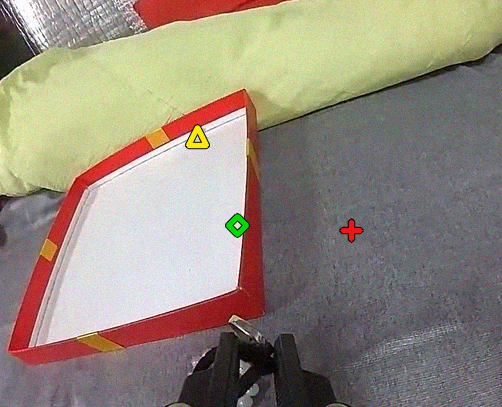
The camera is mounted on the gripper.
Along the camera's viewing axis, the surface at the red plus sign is 23.9 cm out.
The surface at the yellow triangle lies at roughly 41.7 cm from the camera.
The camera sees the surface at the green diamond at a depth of 27.3 cm.
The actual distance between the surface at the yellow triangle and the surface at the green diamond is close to 18.1 cm.
